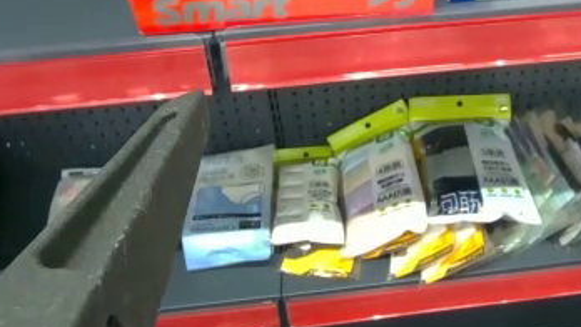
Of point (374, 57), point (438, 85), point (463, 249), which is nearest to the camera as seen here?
point (374, 57)

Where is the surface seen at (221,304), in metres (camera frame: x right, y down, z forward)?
(-0.087, 0.180, 0.740)

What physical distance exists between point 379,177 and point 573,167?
0.905ft

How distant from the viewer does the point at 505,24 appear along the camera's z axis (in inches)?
16.02

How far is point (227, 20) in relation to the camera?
42.9cm

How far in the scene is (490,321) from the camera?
101.4 centimetres

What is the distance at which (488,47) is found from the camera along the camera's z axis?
41.3cm

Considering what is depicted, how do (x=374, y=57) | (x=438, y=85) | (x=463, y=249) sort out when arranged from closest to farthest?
(x=374, y=57)
(x=463, y=249)
(x=438, y=85)

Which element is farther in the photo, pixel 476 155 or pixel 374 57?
pixel 476 155

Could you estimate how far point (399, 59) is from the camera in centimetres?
42.0

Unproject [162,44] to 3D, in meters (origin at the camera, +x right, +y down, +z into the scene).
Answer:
(-0.098, -0.093, 0.438)

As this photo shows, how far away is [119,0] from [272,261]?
406mm

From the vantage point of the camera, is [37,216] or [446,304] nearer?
[446,304]

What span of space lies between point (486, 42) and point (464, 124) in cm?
37.1

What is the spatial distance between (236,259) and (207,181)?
0.396 feet

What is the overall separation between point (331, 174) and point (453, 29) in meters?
0.42

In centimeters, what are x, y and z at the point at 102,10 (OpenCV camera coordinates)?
(-15.5, -12.8, 47.8)

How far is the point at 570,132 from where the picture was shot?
78.6 cm

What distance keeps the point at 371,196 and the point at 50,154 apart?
50.9 centimetres

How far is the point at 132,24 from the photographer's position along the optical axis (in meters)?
0.46

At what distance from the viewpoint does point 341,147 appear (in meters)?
0.83

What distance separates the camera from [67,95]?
0.46 metres

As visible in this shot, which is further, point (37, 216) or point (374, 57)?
point (37, 216)
